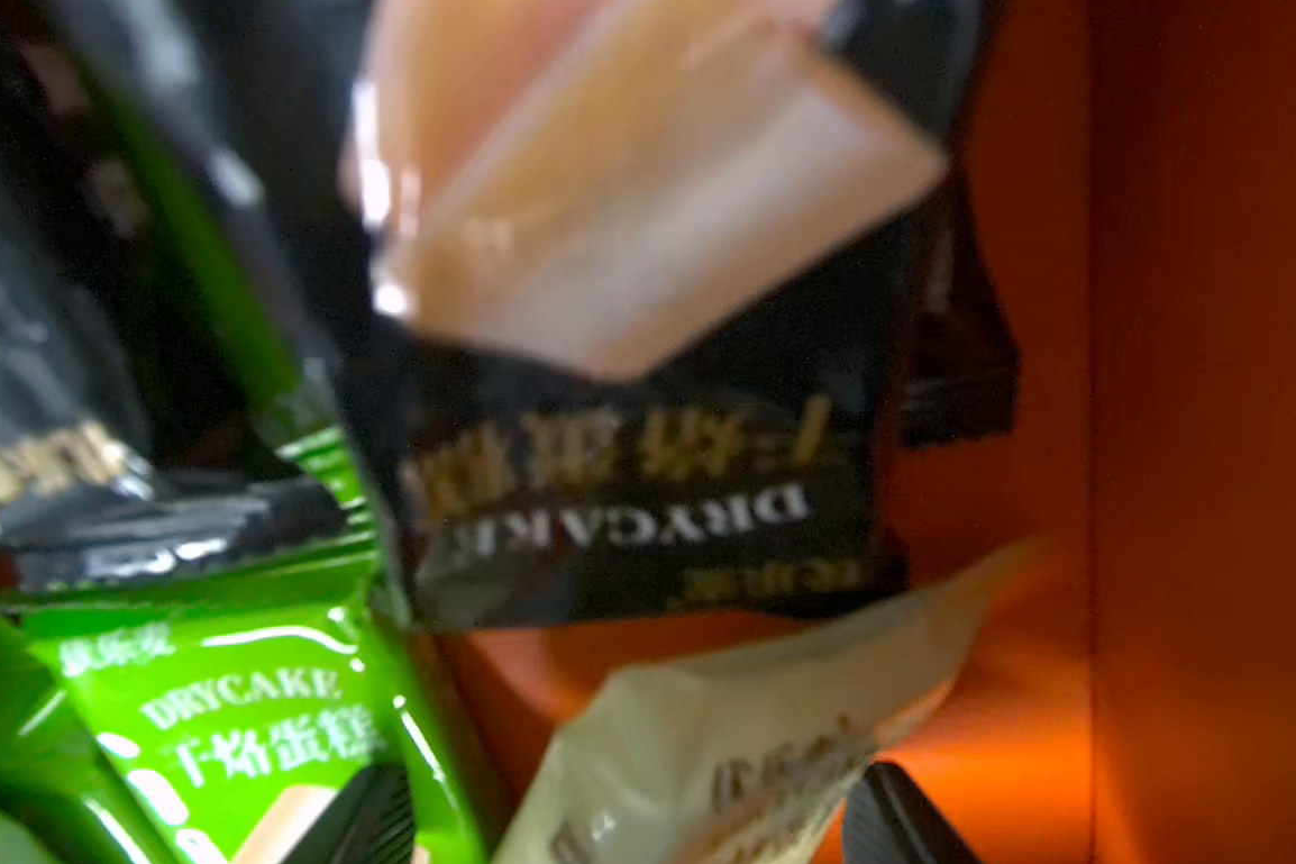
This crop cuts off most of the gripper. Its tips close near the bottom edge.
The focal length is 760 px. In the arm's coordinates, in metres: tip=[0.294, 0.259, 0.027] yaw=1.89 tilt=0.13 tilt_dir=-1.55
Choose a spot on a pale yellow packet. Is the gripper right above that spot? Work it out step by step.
Pale yellow packet: at (684, 815)
Going straight down, the gripper lands at: (634, 829)
Gap right in the image ≈ 0.006 m
Gap up in the image ≈ 0.027 m
Image right, in the arm's axes = (cos(yaw), sin(yaw)) = (cos(1.89), sin(1.89)) = (-0.314, 0.949)
Image up, in the arm's axes = (-sin(yaw), cos(yaw)) = (-0.949, -0.314)
Move = gap right · image right + gap up · image up = 0.006 · (-0.314, 0.949) + 0.027 · (-0.949, -0.314) = (-0.028, -0.003) m
Target = tip + move = (0.294, 0.259) + (-0.028, -0.003) = (0.266, 0.256) m
Length of the move = √((-0.028)² + (-0.003)²) = 0.028 m
Lined up (within 0.02 m)? 0.028 ≥ 0.02, so no
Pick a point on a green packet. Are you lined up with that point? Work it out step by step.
Green packet: at (257, 708)
Going straight down, the gripper lands at: (634, 829)
Gap right in the image ≈ -0.044 m
Gap up in the image ≈ 0.017 m
Image right, in the arm's axes = (cos(yaw), sin(yaw)) = (cos(1.89), sin(1.89)) = (-0.314, 0.949)
Image up, in the arm's axes = (-sin(yaw), cos(yaw)) = (-0.949, -0.314)
Move = gap right · image right + gap up · image up = -0.044 · (-0.314, 0.949) + 0.017 · (-0.949, -0.314) = (-0.002, -0.047) m
Target = tip + move = (0.294, 0.259) + (-0.002, -0.047) = (0.292, 0.212) m
Length of the move = √((-0.002)² + (-0.047)²) = 0.047 m
Lined up (within 0.02 m)? 0.047 ≥ 0.02, so no
